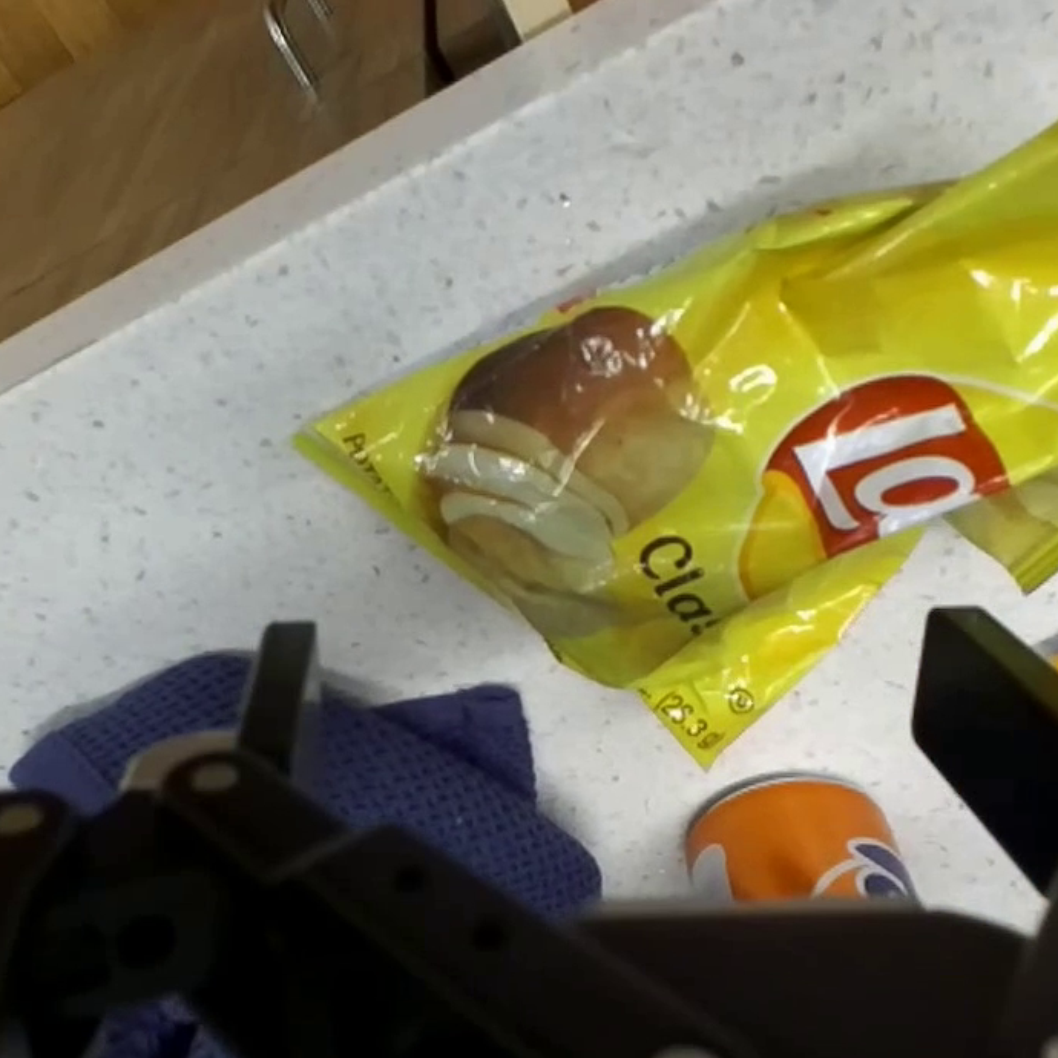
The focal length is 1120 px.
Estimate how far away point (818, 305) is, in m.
0.185
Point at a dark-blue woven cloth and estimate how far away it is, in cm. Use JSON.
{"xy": [423, 770], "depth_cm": 27.5}
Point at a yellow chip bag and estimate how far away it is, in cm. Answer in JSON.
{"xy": [934, 351], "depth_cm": 18.3}
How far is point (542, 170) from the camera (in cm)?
20.6
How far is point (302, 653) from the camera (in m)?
0.143
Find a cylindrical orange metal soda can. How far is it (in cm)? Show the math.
Position in the image: (791, 839)
Opposite edges: (685, 837), (891, 835)
Span in pixels = √((891 - 685)² + (837 - 835)²) = 206 px
True span ≈ 5.3 cm
Depth = focal length · true span / span in pixels = 1120 · 5.3 / 206 = 28.8 cm
